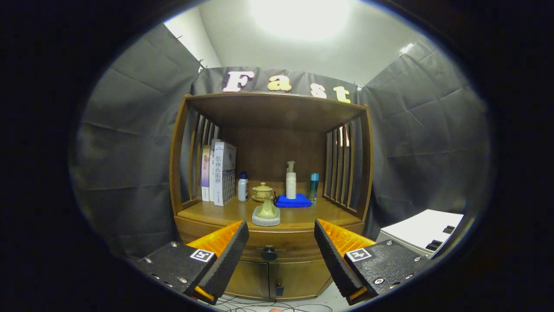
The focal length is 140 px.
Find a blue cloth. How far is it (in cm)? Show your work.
Position in the image: (285, 203)
Edges: (277, 201), (308, 200)
Span in pixels = √((308 − 277)² + (201 − 200)²) = 31 px
Physical span ≈ 11.7 cm
Distance from the camera = focal length × physical span ÷ span in pixels = 140 × 11.7 ÷ 31 = 52.8 cm
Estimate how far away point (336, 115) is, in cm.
41.8
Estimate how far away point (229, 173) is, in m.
0.518
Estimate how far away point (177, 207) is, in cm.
30.5
